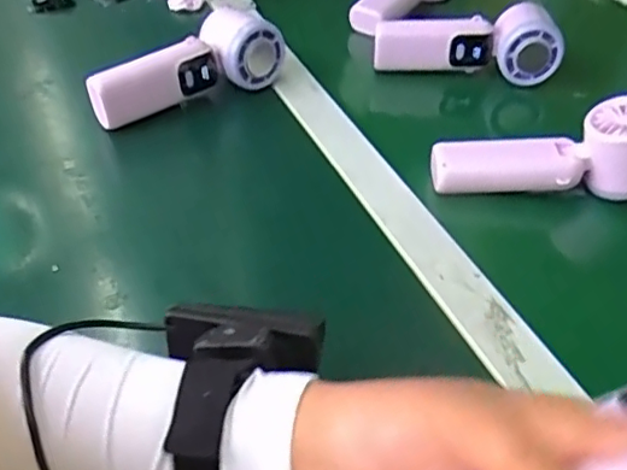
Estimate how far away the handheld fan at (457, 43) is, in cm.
62.3
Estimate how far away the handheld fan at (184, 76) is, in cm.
56.8
